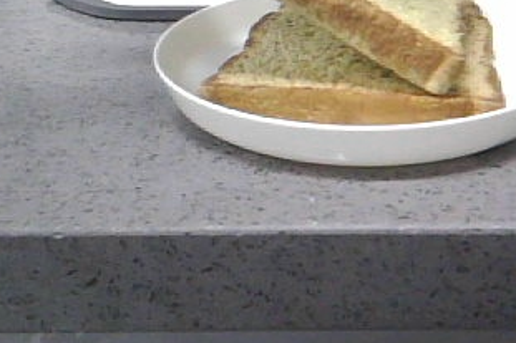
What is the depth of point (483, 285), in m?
0.266
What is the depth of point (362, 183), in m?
0.287
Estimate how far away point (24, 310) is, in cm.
26.9
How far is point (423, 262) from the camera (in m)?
0.263
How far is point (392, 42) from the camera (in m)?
0.292
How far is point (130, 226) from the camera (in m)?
0.260
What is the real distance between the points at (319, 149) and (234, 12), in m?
0.154
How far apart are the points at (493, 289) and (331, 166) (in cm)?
7.0
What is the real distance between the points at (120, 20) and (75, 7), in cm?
3.7
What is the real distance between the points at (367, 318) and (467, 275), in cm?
3.7
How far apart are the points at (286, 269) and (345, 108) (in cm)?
6.9
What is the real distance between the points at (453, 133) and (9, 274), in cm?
15.3
